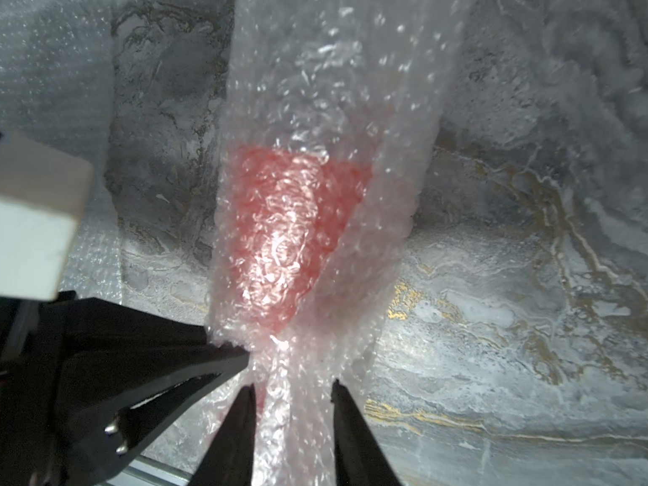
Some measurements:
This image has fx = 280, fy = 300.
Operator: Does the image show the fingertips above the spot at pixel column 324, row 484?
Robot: yep
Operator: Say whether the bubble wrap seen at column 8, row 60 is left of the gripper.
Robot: yep
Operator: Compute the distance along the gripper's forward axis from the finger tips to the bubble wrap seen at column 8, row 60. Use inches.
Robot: about 9.8 in
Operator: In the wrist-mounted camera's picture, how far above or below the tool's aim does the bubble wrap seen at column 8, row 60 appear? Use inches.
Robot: 4.5 in up
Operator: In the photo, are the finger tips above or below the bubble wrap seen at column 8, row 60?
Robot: below
